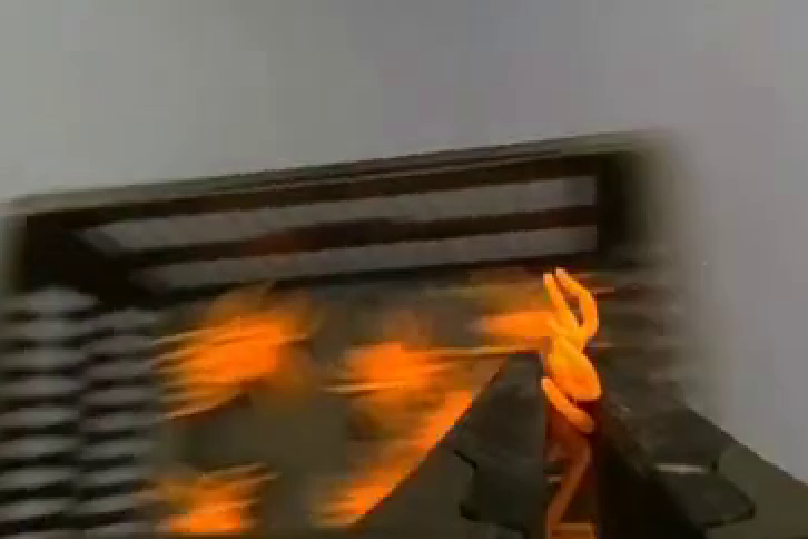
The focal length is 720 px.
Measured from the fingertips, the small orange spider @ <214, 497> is 0.12m away.
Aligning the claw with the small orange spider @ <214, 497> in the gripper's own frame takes 0.08m to the left and 0.07m down.
